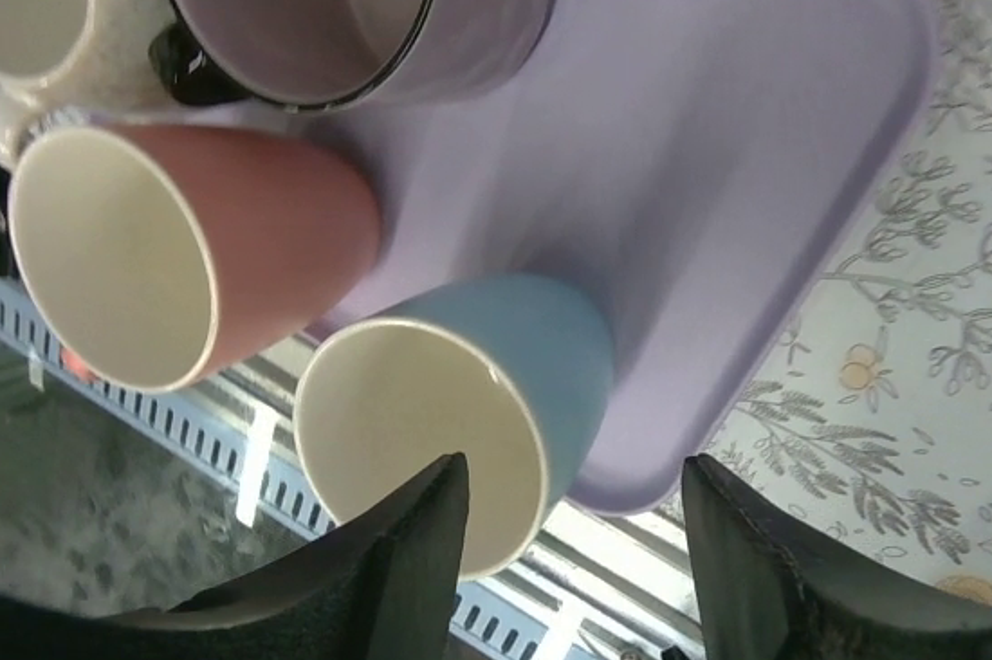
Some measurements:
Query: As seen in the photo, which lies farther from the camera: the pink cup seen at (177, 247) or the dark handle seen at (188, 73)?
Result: pink cup
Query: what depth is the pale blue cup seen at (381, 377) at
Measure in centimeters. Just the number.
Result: 21.9
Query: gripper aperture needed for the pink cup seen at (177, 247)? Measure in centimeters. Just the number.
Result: 7.9
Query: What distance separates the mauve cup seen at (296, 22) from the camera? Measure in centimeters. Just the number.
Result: 22.6
